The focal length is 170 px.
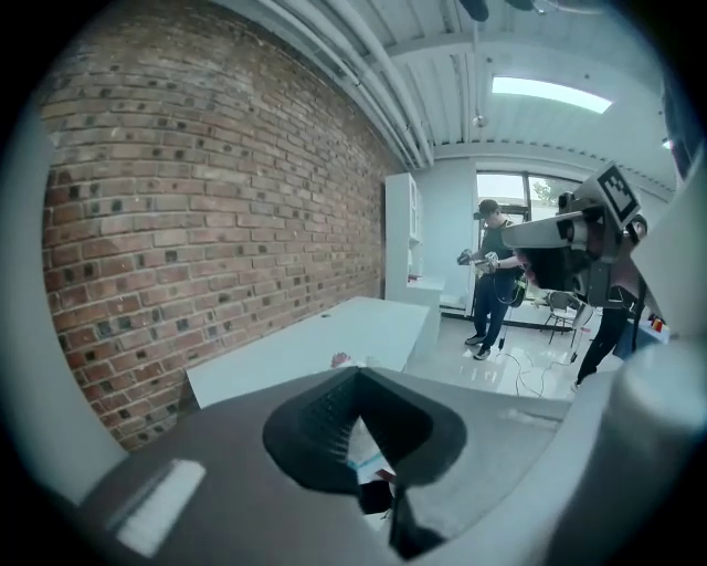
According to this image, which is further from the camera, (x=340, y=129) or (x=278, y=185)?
(x=340, y=129)

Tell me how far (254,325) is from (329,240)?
663mm

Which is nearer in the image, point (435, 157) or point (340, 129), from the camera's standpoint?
point (340, 129)

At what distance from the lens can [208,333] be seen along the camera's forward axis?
0.49m

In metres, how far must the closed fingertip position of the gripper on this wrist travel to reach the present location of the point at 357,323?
0.79

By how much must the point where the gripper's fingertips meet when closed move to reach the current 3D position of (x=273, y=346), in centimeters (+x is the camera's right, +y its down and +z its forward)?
(-35.5, 21.2, 52.8)

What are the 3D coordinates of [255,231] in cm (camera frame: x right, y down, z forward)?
(-42.3, -22.2, 62.7)

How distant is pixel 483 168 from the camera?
80.72 inches

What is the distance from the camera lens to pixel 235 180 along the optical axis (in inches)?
20.06

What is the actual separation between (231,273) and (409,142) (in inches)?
90.01

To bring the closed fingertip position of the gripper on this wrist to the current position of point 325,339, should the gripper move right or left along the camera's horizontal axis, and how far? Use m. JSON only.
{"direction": "left", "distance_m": 0.141}

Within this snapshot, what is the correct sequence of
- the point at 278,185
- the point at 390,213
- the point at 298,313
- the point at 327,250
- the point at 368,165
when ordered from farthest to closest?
the point at 390,213, the point at 368,165, the point at 327,250, the point at 298,313, the point at 278,185

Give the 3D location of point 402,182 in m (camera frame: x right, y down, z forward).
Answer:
(0.466, -1.001, 1.466)

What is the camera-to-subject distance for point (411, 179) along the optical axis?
1.51 metres

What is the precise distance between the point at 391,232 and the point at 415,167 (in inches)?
64.26

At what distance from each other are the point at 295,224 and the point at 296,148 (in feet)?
1.39

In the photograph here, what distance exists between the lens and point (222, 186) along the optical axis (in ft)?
1.55

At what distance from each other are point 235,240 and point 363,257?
104.2 centimetres

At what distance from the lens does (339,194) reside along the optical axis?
1.06m

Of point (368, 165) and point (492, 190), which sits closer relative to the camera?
point (368, 165)

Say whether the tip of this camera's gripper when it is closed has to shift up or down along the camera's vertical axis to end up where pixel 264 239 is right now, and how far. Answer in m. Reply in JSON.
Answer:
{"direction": "up", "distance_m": 0.250}

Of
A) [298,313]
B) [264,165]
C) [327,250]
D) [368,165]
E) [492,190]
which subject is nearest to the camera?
[264,165]

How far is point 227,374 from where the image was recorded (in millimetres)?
440

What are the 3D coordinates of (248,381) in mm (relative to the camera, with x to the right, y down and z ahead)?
(-338, 309, 425)

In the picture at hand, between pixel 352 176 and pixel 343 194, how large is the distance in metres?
0.23

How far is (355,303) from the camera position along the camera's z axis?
1218 millimetres

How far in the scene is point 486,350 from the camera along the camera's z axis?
4.922ft
